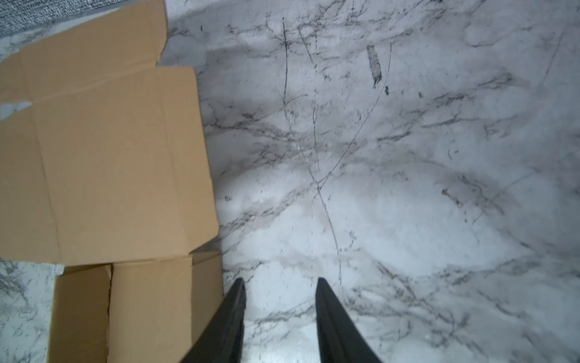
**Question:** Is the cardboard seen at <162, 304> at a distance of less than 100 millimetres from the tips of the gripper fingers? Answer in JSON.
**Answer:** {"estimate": false}

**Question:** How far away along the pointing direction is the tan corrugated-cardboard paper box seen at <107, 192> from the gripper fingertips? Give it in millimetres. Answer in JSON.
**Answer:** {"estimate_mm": 92}

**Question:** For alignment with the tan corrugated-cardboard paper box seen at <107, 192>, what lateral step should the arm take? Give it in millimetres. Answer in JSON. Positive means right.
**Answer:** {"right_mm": -157}

